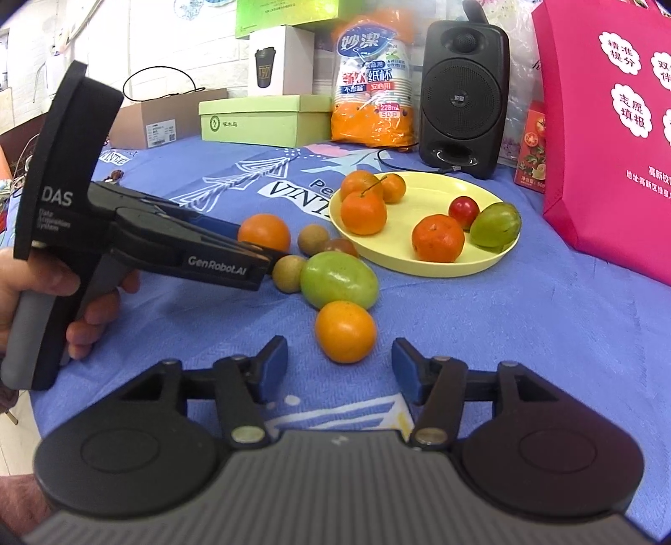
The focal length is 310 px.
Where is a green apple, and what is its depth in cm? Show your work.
Location: (339, 280)
Opposite edges: (300, 280), (378, 280)
Size in the image = 378 - 300 = 78 px
Actual size ≈ 4.7 cm
Depth = focal length · actual size / size in the image = 310 · 4.7 / 78 = 18.7 cm
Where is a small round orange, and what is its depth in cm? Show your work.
Location: (344, 331)
Opposite edges: (324, 305), (365, 357)
Size in the image = √((365 - 324)² + (357 - 305)²) = 66 px
Actual size ≈ 3.4 cm
Depth = focal length · actual size / size in the image = 310 · 3.4 / 66 = 16.0 cm
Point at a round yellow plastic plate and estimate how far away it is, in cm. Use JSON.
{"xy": [422, 266], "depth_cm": 22.1}
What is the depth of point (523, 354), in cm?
16.3
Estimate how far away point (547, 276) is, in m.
0.224
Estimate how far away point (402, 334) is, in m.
0.181
